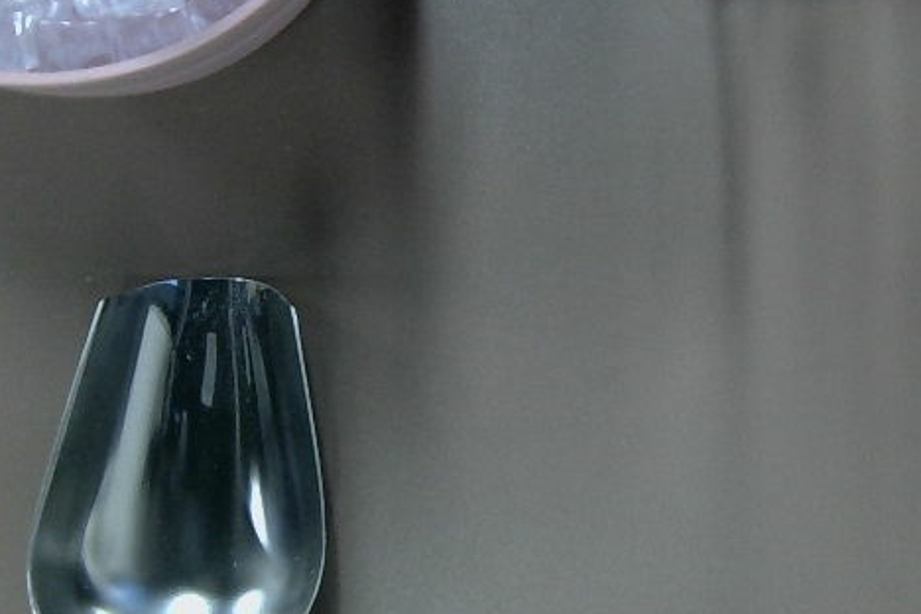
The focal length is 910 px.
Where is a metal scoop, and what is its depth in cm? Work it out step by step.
Pixel: (178, 508)
Edge pixels: (37, 511), (322, 582)
Span in the image = √((322 - 37)² + (582 - 511)²) = 294 px
True span ≈ 9.7 cm
Depth = focal length × true span / span in the image = 910 × 9.7 / 294 = 30.0 cm
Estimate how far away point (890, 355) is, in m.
0.356
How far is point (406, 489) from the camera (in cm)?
34.5
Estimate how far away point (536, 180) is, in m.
0.351
